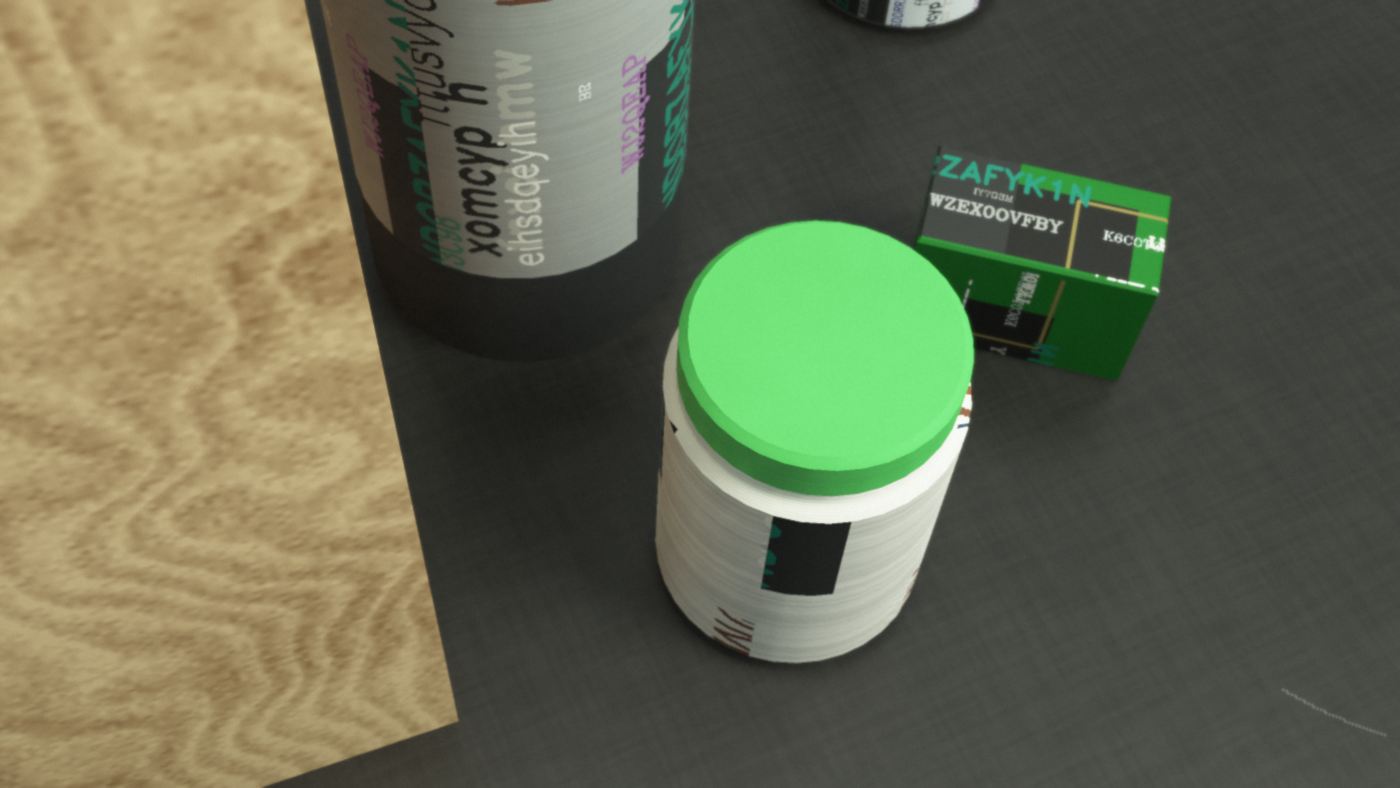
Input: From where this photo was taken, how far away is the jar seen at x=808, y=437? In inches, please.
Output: 13.8 inches
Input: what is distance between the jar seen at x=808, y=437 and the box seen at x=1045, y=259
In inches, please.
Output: 5.0 inches
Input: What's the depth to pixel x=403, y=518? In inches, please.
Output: 13.0 inches
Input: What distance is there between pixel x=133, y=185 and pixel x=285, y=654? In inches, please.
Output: 6.1 inches
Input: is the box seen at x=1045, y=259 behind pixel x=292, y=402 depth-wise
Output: Yep
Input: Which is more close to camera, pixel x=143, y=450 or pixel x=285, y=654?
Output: Pixel x=143, y=450
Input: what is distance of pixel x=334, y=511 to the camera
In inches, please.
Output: 12.5 inches
